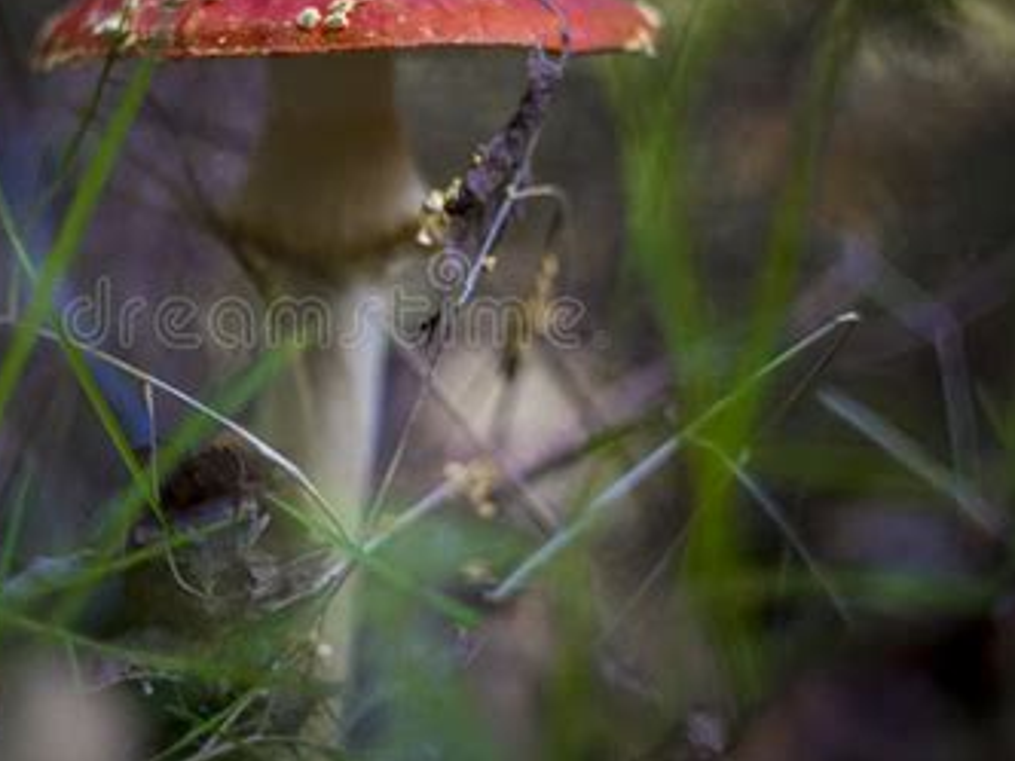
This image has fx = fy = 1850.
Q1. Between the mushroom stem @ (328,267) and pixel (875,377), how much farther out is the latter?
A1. ~6 cm

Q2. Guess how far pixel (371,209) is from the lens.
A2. ~35 cm

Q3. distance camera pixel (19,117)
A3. ~43 cm

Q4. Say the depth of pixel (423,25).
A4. ~30 cm

